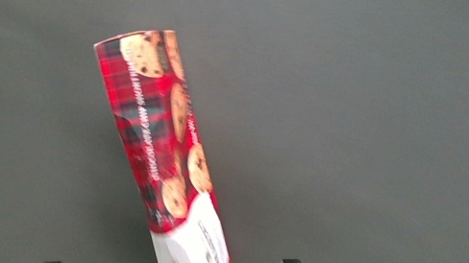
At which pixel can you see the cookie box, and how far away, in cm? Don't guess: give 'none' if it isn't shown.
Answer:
(165, 165), 28 cm
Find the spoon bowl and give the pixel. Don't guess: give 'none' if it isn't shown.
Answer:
none
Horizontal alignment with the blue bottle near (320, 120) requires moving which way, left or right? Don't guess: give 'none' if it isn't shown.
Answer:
none
